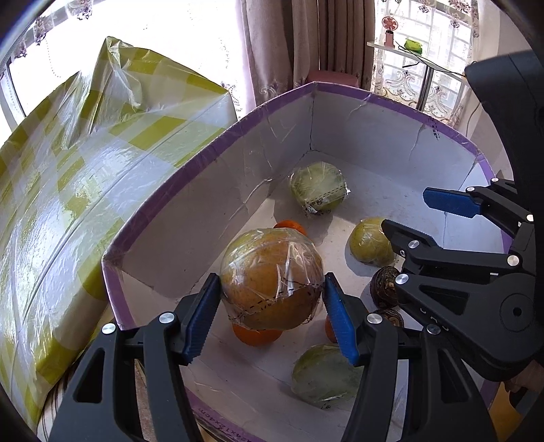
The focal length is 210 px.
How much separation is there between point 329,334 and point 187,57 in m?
0.980

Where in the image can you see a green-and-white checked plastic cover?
(68, 190)

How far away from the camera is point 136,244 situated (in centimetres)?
11.7

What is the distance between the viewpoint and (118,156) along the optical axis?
0.172 meters

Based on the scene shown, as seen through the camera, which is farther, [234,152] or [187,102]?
[187,102]

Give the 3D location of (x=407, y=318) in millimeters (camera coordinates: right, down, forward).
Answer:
(138, 95, 167)

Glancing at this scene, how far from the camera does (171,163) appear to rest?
0.150 m

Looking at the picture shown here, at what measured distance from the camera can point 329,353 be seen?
125 mm

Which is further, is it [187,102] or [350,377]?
[187,102]

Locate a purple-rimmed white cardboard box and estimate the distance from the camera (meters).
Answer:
(210, 159), 0.154 meters

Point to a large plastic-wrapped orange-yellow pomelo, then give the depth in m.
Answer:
[272, 278], 0.097 m

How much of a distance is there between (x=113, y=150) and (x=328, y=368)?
12.11 inches

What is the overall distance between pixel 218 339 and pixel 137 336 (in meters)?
0.125

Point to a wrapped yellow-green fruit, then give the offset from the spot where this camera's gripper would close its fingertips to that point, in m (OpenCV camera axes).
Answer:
[369, 243], offset (0.098, -0.017, 0.067)

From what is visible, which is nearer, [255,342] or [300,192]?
[255,342]

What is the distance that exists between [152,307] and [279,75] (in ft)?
3.450

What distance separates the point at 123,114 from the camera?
229 mm

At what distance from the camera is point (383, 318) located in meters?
0.071

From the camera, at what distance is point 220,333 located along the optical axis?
17.6cm

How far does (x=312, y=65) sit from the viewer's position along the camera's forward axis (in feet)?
3.157

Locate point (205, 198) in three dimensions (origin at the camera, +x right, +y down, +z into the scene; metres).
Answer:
(-0.056, -0.023, 0.166)
